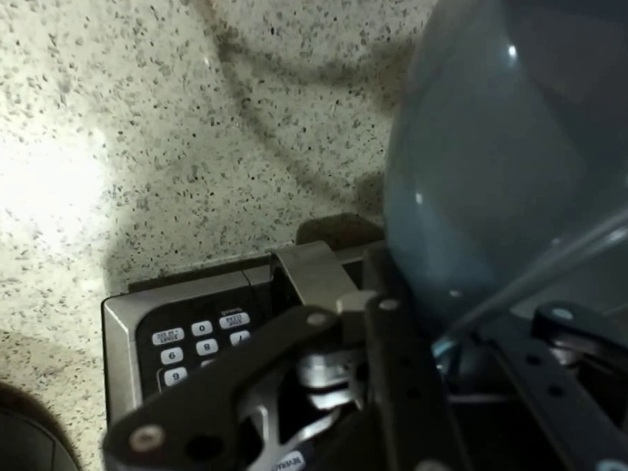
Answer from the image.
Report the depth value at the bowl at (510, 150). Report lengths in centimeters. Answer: The bowl at (510, 150) sits about 11.0 centimeters away.
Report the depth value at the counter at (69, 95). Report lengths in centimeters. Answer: The counter at (69, 95) sits about 26.5 centimeters away.
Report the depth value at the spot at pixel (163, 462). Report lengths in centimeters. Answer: The spot at pixel (163, 462) sits about 8.0 centimeters away.
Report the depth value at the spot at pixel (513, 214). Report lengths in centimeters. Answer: The spot at pixel (513, 214) sits about 11.0 centimeters away.
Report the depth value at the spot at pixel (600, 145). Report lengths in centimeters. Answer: The spot at pixel (600, 145) sits about 9.7 centimeters away.
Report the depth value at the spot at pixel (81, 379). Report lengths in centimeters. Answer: The spot at pixel (81, 379) sits about 36.8 centimeters away.
